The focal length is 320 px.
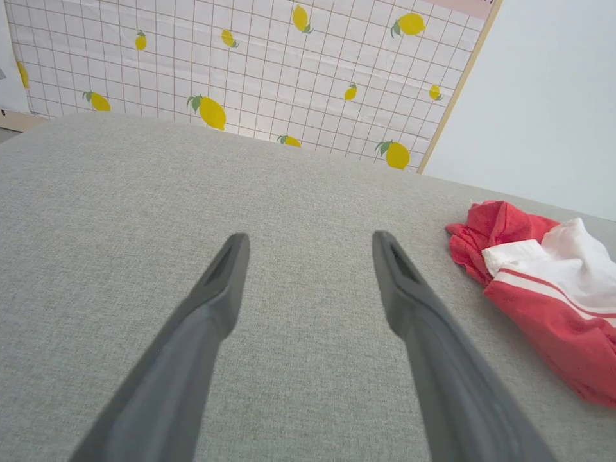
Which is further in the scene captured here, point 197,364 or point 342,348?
point 342,348

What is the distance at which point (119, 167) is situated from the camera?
0.306 m

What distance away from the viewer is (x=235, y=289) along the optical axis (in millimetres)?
86

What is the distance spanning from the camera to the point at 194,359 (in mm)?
67

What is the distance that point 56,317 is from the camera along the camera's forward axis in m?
0.178

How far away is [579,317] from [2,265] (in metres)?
0.393

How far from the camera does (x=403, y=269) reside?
0.090 m

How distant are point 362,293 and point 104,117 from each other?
416 mm

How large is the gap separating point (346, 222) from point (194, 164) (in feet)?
0.584

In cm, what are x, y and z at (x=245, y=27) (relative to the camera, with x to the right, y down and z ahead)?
(-16.2, -52.5, 77.5)

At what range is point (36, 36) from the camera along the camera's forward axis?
77.4 centimetres

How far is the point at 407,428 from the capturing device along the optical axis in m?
0.182

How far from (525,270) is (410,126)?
77.2 cm

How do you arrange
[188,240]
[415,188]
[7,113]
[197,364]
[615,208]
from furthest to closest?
[615,208] → [7,113] → [415,188] → [188,240] → [197,364]

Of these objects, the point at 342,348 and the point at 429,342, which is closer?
the point at 429,342

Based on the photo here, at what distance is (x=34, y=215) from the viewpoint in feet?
0.768

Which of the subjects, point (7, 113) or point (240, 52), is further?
point (7, 113)

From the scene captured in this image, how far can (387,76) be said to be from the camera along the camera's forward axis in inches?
33.25

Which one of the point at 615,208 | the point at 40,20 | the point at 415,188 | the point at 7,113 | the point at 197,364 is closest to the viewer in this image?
the point at 197,364

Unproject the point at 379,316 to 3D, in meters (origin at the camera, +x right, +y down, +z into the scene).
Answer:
(0.052, 0.062, 0.232)

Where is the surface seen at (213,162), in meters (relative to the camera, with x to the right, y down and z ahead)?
(-0.109, -0.080, 0.354)

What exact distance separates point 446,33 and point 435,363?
95.5 cm

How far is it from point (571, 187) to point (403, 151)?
0.799 metres
